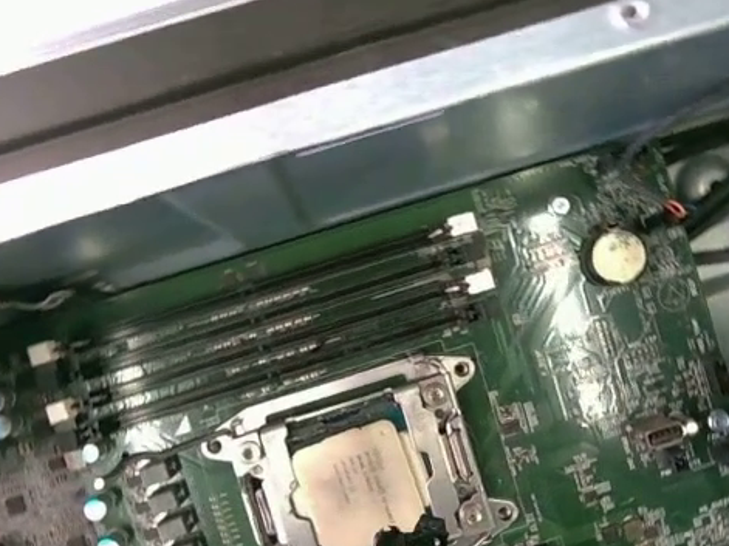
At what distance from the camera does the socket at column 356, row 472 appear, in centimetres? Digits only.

21.3

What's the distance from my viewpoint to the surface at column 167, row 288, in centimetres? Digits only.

22.2

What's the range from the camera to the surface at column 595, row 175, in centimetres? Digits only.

23.1

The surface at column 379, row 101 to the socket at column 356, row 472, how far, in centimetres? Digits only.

16.6

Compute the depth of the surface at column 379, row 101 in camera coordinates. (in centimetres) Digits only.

7.5

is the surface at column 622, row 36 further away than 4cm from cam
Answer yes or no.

yes

